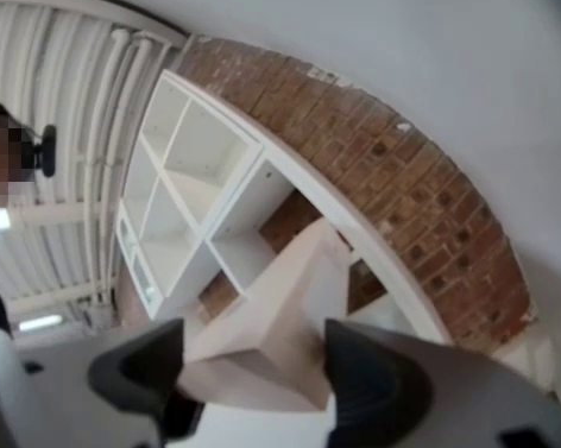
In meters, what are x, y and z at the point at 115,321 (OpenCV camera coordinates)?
(-3.270, 1.983, 2.369)

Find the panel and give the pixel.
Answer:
(279, 305)

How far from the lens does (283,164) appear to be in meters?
0.303

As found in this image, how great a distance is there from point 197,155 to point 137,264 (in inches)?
24.83

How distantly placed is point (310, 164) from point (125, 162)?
1491 millimetres

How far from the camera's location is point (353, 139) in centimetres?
51.2

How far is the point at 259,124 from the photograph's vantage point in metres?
0.634

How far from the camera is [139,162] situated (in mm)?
657

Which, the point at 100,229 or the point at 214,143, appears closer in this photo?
the point at 214,143

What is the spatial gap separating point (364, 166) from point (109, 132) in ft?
5.099

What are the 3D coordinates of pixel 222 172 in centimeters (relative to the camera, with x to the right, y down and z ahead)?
(-23.3, -21.6, 70.3)

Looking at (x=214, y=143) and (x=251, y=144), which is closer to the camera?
(x=251, y=144)

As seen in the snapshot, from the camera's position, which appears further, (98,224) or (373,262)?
(98,224)

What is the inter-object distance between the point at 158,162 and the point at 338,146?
1.901 feet

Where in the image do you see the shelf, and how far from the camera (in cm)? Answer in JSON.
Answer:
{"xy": [197, 199], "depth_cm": 49.3}

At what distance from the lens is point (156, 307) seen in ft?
1.967

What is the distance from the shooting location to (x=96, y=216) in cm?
122.8

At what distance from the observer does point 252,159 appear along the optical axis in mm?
329

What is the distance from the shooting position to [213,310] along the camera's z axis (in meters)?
0.866
